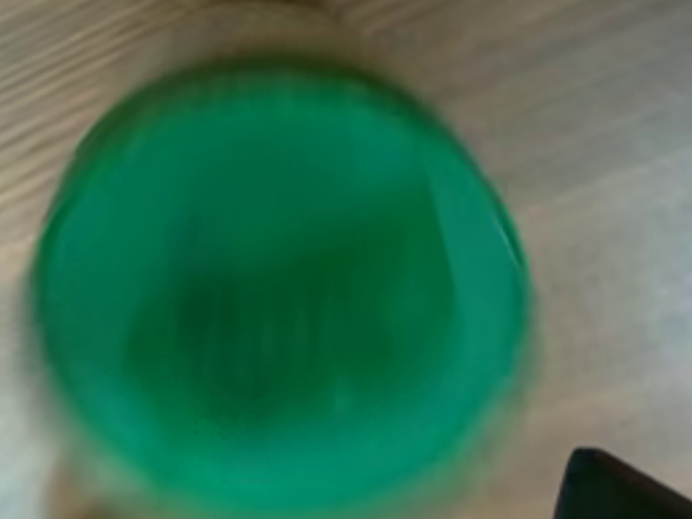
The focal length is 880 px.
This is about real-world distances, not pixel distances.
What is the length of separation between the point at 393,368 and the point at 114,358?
0.035 metres

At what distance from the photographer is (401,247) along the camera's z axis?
109mm

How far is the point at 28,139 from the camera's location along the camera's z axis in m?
0.180

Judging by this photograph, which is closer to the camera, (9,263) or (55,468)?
(9,263)

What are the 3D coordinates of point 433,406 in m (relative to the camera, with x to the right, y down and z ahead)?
(0.010, 0.018, 0.117)

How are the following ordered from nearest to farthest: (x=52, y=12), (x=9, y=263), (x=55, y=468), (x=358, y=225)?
(x=358, y=225) → (x=52, y=12) → (x=9, y=263) → (x=55, y=468)

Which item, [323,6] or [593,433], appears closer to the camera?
[323,6]

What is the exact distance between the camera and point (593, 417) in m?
0.225

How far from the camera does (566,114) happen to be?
0.193 metres

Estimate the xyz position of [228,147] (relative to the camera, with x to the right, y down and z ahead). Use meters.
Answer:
(-0.014, -0.013, 0.102)

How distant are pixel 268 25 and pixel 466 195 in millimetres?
85

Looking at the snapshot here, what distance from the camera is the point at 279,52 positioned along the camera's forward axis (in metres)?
0.180

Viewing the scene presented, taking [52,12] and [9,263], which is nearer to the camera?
[52,12]

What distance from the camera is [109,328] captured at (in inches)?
4.36

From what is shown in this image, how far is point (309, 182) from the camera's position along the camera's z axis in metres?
0.105

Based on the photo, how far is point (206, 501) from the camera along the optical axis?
121 millimetres

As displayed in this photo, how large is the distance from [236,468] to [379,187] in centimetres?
4.3

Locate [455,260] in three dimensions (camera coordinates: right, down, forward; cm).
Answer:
(1.2, 0.0, 11.0)

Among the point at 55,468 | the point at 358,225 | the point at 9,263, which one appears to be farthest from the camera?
the point at 55,468

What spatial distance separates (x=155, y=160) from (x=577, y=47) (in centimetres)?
11.4

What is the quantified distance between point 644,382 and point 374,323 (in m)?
0.128

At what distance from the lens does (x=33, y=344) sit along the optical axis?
20.1cm
